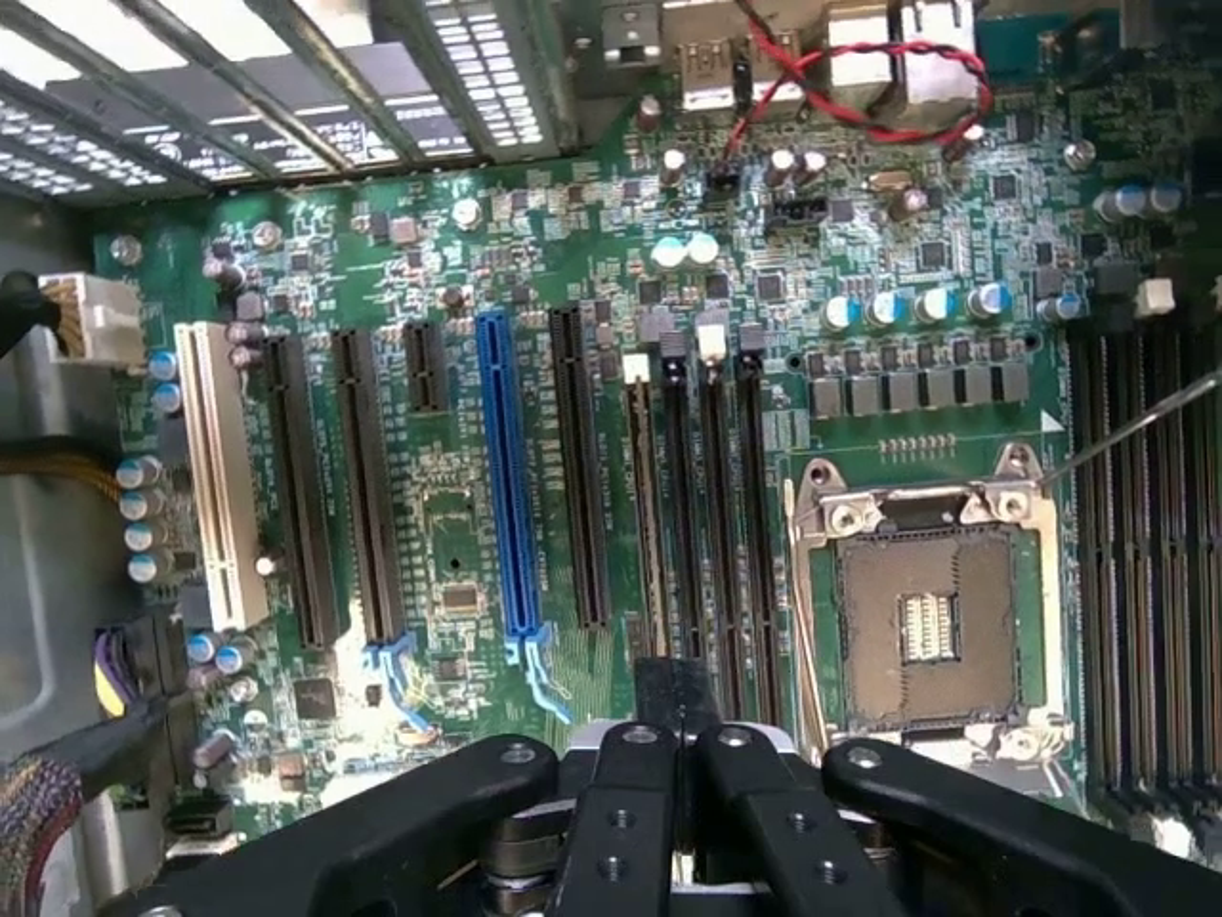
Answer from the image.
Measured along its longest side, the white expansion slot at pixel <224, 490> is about 8.4 centimetres.
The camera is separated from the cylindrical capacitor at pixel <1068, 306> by 19.9 centimetres.
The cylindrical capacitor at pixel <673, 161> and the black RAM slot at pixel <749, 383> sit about 6.2 centimetres from each other.
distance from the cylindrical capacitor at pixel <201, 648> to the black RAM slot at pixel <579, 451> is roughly 12.3 centimetres
